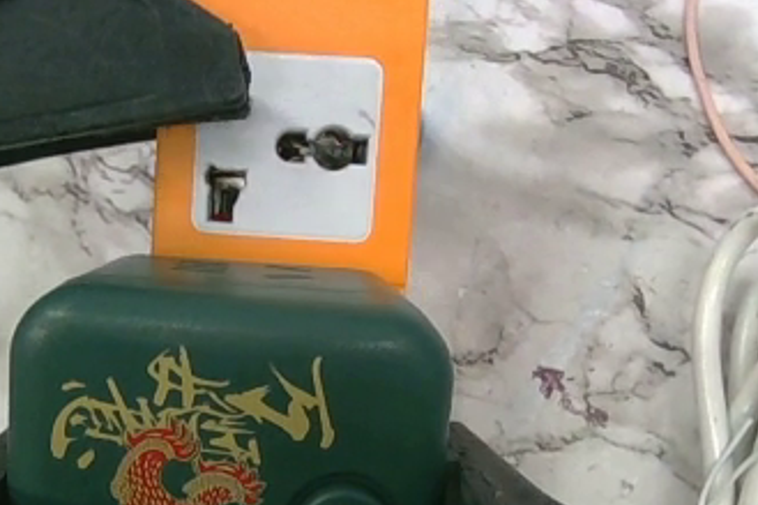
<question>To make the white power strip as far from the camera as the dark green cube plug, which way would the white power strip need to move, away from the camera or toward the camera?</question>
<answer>Toward the camera</answer>
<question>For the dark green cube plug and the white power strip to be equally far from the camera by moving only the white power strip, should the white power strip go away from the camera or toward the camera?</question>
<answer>Toward the camera</answer>
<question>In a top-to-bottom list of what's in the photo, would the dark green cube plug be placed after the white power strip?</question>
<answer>Yes</answer>
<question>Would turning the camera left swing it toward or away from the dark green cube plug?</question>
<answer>Toward</answer>
